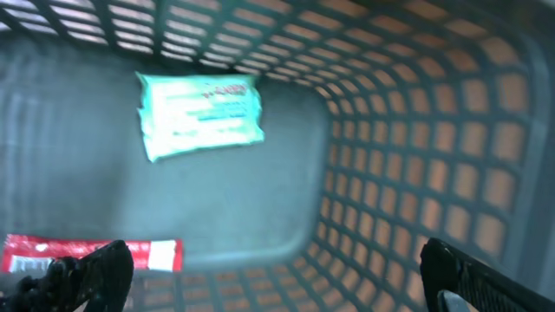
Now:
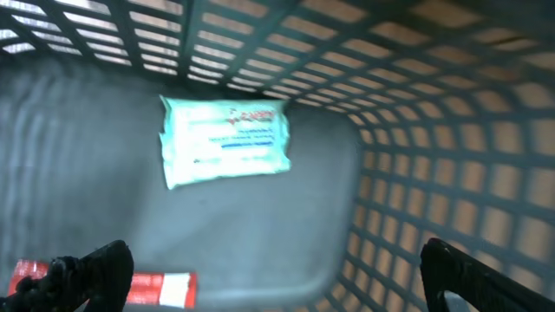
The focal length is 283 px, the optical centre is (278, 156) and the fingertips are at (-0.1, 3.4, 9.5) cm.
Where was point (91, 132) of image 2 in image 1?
[70, 108]
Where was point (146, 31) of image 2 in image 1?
[120, 7]
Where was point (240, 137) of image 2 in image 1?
[215, 110]
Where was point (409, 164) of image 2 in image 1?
[370, 129]
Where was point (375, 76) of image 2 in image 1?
[332, 47]
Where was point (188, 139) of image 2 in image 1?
[166, 113]
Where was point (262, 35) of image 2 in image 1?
[227, 9]
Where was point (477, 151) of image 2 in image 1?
[424, 113]
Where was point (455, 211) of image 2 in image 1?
[407, 166]
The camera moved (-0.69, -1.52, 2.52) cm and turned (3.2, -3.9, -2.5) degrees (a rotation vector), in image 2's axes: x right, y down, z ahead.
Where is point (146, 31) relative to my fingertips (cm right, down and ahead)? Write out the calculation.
Same point in image 1: (120, 7)
Lens distortion: small
Corrected for the turn = (120, 7) rotated by (-3.2, 3.9, 2.5) degrees = (154, 25)
Disparity in x = 154 − 146 = 8 px, too small to triangulate
Depth by eye ≈ 17.2 cm
Right of the camera = (x − centre x) × depth / focal length = (146 − 278) × 17.2 / 283 = -8.0 cm
Down from the camera = (y − centre y) × depth / focal length = (31 − 156) × 17.2 / 283 = -7.6 cm
From the fingertips = (right, down, depth) − fingertips = (-8.0, -7.6, 17.2) − (-0.1, 3.4, 9.5) = (-7.9, -11.0, 7.7) cm
Between the fingers? no
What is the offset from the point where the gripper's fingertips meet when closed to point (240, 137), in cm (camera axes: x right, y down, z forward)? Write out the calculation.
Same point in image 1: (215, 110)
Lens distortion: small
Corrected for the turn = (215, 110) rotated by (-3.2, 3.9, 2.5) degrees = (237, 124)
Disparity in y = 124 − 137 = -13 px
Pixels from centre = 124 − 156 = -32 px
Depth = (focal length × move down − pixels from centre × move ahead) / disparity = (283 × (-1.52) − (-32) × 2.52) / (-13) = (-430.16 − (-80.64)) / (-13) = -349.52 / (-13) = 26.9 cm
Right of the camera = (x − centre x) × depth / focal length = (240 − 278) × 26.9 / 283 = -3.6 cm
Down from the camera = (y − centre y) × depth / focal length = (137 − 156) × 26.9 / 283 = -1.8 cm
From the fingertips = (right, down, depth) − fingertips = (-3.6, -1.8, 26.9) − (-0.1, 3.4, 9.5) = (-3.5, -5.2, 17.4) cm
Between the fingers? no
